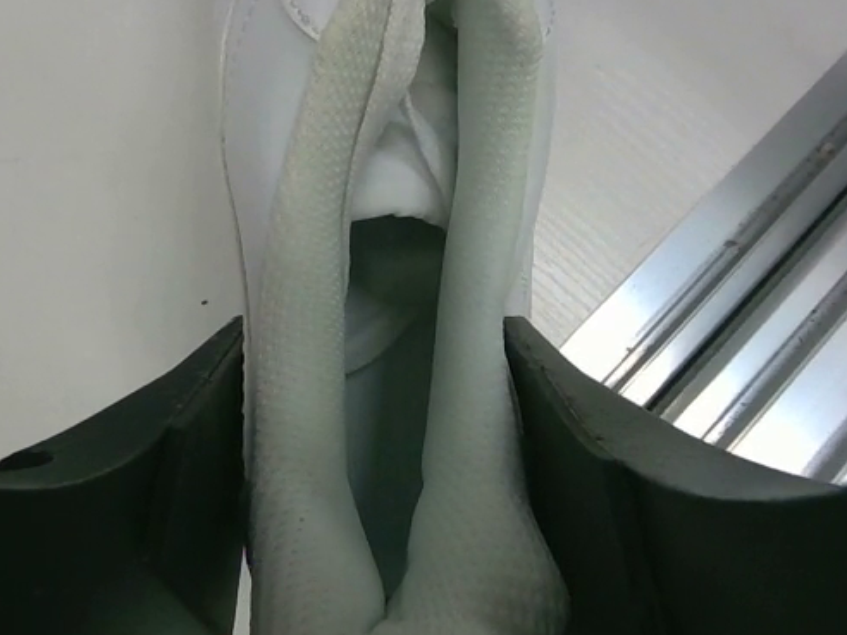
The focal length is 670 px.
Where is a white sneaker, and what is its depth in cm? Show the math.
Pixel: (384, 6)
Opposite edges: (241, 249), (530, 244)
Apparent size = √((530 - 241)² + (249 - 244)²) = 289 px
Physical size ≈ 5.2 cm
Distance = focal length × physical size / apparent size = 670 × 5.2 / 289 = 12.1 cm
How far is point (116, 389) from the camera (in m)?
0.213
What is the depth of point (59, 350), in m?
0.216
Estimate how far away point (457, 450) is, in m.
0.104
